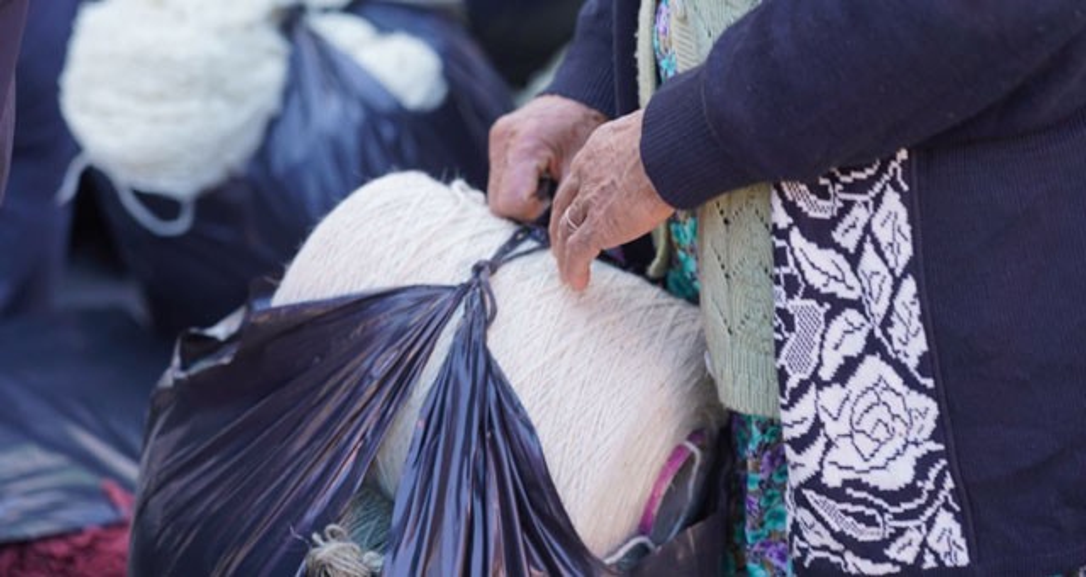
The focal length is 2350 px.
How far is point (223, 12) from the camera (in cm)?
223.2
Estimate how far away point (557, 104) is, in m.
1.707
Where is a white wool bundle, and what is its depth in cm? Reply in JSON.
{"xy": [538, 340], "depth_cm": 152.7}
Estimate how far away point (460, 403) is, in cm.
149.5
